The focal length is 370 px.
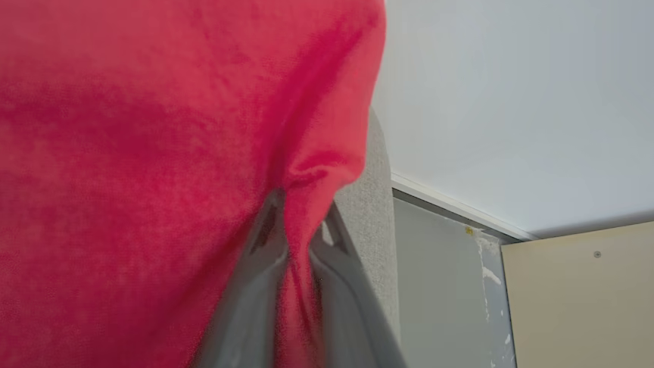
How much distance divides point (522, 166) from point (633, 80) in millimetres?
174

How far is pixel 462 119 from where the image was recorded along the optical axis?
0.45 meters

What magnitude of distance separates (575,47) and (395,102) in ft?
0.59

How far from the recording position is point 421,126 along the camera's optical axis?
468 millimetres

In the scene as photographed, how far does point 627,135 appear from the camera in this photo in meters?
0.46

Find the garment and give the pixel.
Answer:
(54, 115)

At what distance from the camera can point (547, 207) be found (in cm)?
63.4

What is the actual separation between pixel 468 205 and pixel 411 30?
0.39m

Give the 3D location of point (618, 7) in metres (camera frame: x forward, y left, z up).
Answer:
(0.313, -0.250, 0.151)

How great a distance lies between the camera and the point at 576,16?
32.3cm

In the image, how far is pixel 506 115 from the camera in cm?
44.0

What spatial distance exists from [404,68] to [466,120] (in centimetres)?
12.1

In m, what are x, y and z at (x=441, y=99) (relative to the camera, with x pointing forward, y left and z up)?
(0.425, -0.131, 0.097)

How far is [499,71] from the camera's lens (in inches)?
15.14

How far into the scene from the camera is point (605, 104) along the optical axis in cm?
41.4
